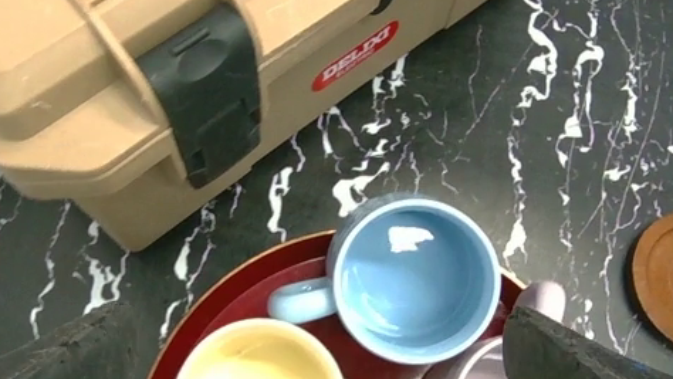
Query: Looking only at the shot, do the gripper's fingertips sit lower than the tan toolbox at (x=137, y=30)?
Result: Yes.
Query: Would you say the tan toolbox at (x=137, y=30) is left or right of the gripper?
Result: Left, judging by the image.
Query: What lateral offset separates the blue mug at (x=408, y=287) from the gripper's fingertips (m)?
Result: It's 0.054 m to the right.
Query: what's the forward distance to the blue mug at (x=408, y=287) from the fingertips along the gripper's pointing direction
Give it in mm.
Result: The blue mug at (x=408, y=287): 153 mm.
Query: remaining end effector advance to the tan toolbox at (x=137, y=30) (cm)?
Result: Something like 14.3 cm.
